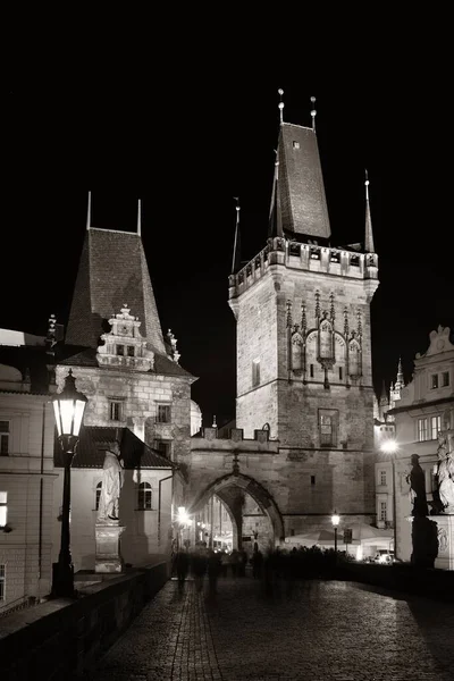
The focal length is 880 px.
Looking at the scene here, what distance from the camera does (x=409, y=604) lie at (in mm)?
16906

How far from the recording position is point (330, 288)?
47.0m

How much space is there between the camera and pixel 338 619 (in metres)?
14.7

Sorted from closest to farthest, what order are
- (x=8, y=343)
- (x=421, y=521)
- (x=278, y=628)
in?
(x=278, y=628)
(x=421, y=521)
(x=8, y=343)

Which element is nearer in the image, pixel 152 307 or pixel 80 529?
pixel 80 529

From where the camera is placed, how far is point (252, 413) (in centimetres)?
4809

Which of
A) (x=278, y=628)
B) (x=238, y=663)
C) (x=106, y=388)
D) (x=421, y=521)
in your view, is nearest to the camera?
(x=238, y=663)

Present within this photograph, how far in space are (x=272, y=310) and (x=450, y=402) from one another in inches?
471

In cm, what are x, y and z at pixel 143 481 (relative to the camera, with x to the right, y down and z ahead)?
(-330, 558, 3466)

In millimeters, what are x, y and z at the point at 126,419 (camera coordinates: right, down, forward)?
(-4516, 3547, 39438)

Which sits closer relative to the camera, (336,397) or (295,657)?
(295,657)

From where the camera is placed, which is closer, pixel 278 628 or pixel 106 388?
pixel 278 628

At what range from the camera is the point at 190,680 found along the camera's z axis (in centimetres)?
895

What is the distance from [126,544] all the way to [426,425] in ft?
46.9

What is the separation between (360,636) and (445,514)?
8757 mm

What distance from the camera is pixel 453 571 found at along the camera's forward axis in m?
17.0

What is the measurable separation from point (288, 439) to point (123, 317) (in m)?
10.7

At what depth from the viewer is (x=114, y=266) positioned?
4412cm

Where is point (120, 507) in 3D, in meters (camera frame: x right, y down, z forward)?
(-4.07, 6.42, 33.62)

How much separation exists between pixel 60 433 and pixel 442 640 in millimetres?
5770

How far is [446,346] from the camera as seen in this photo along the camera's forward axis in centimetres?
3788

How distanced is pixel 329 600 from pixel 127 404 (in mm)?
22263

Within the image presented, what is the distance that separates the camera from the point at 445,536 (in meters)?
20.7
